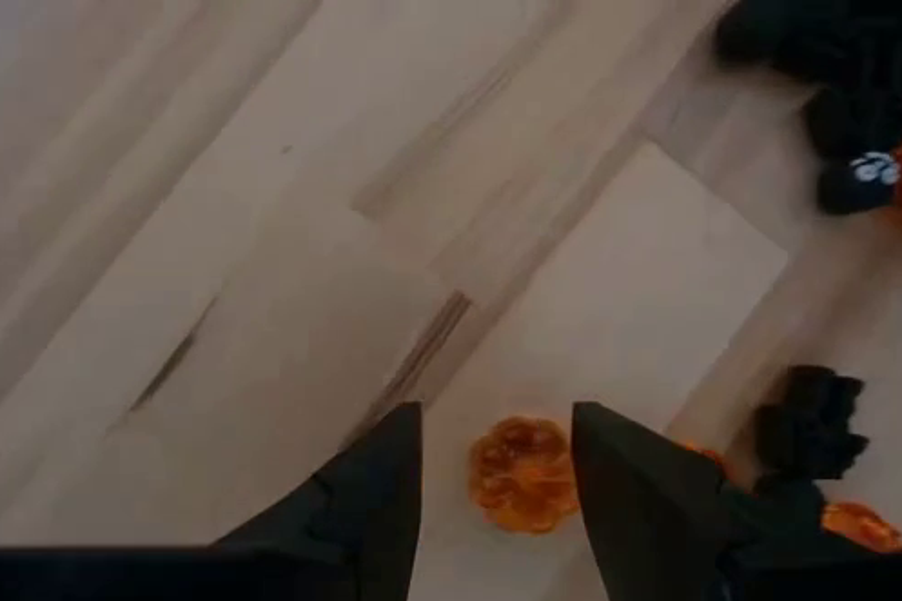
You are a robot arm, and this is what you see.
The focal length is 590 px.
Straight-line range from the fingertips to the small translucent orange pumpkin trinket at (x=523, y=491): 1.6 centimetres.
